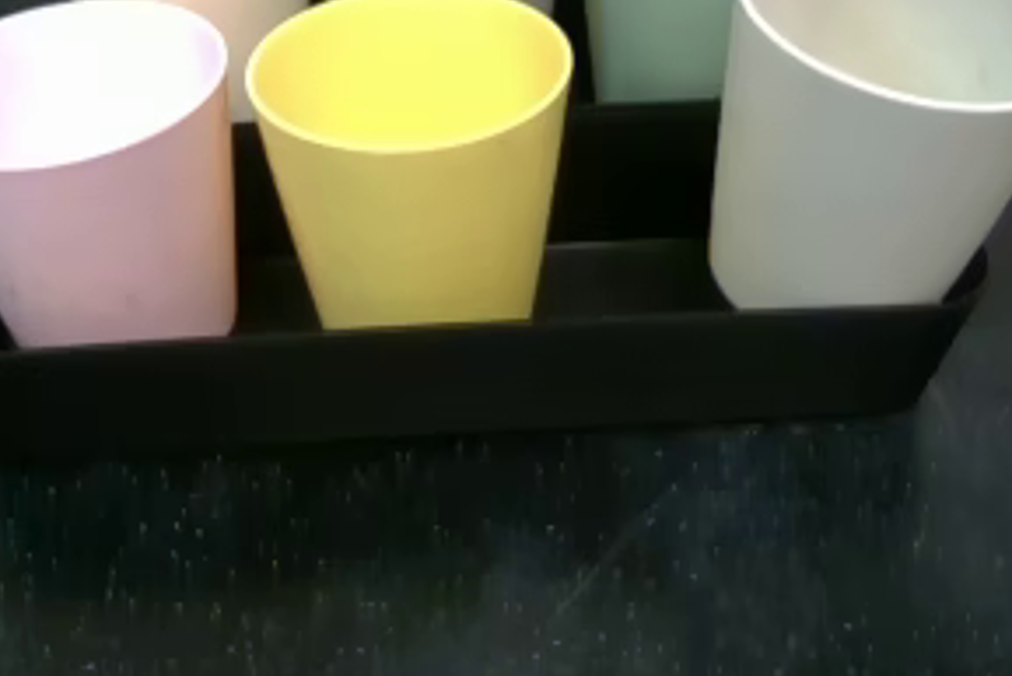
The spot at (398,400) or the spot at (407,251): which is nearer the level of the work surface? the spot at (398,400)
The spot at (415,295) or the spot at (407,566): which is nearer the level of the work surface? the spot at (407,566)
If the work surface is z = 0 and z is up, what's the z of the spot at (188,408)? 2.1 centimetres
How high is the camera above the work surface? 22.1 centimetres
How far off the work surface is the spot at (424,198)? 7.2 centimetres
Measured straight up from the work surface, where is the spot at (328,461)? 0.0 centimetres
